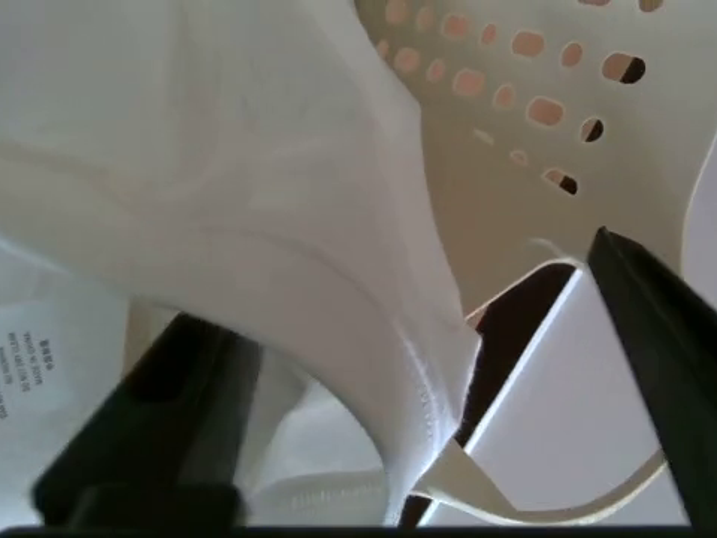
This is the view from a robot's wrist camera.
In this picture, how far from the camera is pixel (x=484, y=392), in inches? 30.1 in.
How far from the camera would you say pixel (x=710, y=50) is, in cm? 22.3 cm.
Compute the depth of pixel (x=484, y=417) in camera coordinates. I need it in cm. 76.2 cm.
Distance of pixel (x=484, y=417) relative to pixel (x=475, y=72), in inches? 23.3 in.
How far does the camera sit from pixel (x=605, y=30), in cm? 25.3 cm.
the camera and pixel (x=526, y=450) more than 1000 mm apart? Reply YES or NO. NO.
